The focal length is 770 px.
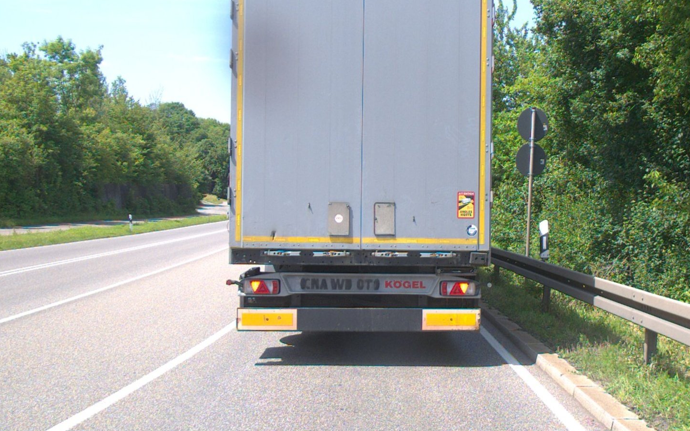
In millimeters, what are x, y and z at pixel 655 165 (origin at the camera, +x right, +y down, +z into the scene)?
(5527, -847, 13461)

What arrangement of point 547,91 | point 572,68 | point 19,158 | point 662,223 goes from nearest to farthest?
point 662,223
point 572,68
point 547,91
point 19,158

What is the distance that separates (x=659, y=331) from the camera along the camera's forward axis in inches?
267

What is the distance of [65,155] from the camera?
2205 inches

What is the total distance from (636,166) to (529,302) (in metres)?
4.65

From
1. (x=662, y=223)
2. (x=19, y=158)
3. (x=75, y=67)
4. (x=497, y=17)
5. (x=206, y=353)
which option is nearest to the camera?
(x=497, y=17)

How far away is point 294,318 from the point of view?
759 cm

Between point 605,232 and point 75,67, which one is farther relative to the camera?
point 75,67

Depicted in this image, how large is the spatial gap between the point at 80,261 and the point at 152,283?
269 inches

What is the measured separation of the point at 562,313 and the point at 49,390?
6.74 metres

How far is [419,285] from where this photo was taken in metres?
7.70

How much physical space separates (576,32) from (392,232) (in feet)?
29.4

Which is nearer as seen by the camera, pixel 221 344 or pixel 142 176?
pixel 221 344

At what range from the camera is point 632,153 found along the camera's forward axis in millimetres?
14674

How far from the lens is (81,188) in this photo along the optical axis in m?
62.8

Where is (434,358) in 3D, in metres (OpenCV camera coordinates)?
(0.91, 1.40, 7.92)

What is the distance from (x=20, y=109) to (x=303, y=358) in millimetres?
51971

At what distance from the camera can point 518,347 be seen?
8.26m

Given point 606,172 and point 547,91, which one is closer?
point 606,172

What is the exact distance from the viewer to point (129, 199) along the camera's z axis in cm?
7734

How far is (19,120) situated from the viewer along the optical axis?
5324cm

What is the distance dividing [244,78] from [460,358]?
11.3 feet

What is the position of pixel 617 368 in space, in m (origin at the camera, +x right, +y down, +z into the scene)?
(2.43, 1.31, 6.78)
